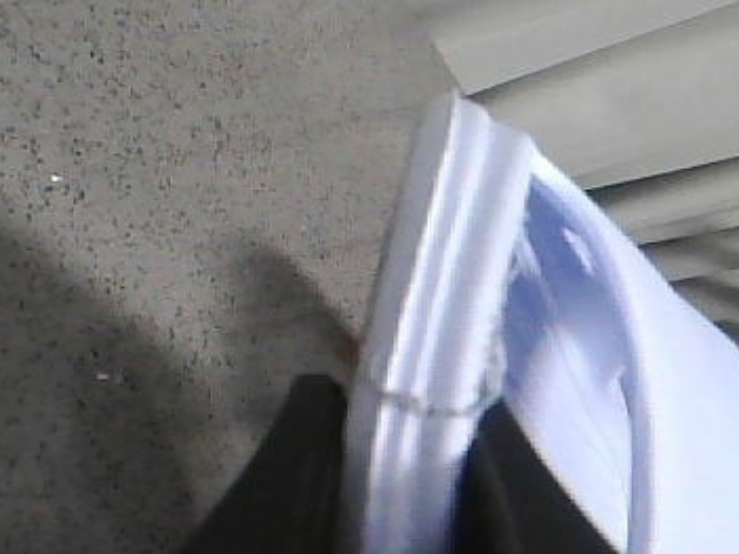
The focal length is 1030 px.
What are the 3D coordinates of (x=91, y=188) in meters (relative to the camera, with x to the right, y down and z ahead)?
(-0.089, -0.028, 0.333)

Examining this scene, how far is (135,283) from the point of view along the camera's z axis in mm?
348

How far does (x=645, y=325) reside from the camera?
0.147 meters

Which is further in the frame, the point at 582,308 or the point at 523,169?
the point at 582,308

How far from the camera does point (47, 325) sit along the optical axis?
0.997ft

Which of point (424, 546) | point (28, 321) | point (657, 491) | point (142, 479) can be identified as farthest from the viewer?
point (142, 479)

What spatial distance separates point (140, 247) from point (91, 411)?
0.204 ft

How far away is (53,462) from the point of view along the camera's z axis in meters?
0.298

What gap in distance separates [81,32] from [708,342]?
249 mm

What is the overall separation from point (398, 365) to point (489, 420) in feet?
0.049

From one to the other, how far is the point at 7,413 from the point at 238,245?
14.8cm

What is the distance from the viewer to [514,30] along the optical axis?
72.6cm

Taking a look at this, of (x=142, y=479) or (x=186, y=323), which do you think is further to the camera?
(x=186, y=323)

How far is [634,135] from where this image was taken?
2.825ft

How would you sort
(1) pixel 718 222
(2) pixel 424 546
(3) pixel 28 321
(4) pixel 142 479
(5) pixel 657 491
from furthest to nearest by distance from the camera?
(1) pixel 718 222 > (4) pixel 142 479 > (3) pixel 28 321 > (5) pixel 657 491 > (2) pixel 424 546

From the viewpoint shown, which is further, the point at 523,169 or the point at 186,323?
the point at 186,323

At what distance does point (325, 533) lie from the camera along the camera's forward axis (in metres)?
0.089

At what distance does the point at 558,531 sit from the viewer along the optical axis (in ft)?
0.279

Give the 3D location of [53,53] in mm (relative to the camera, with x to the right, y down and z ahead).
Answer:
(-100, -71, 327)

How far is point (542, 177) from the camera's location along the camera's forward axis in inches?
5.61

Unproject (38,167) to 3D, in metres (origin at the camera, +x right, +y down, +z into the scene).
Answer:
(-0.099, -0.033, 0.312)

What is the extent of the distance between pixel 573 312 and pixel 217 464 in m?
0.246

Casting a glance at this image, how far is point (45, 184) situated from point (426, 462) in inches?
9.68
